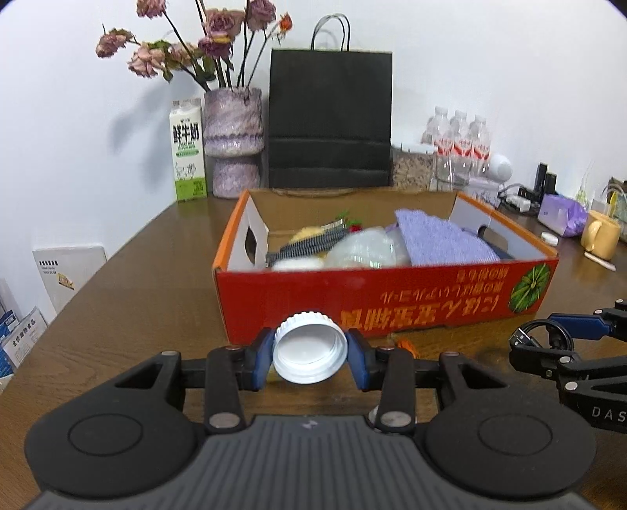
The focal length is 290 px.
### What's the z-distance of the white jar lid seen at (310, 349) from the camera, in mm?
153

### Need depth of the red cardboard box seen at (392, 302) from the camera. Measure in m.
0.213

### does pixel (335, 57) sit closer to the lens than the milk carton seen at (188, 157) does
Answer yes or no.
yes

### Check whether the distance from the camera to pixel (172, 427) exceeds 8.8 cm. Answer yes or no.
no

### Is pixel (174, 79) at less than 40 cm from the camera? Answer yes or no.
no

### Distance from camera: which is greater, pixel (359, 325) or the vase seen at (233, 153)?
vase seen at (233, 153)

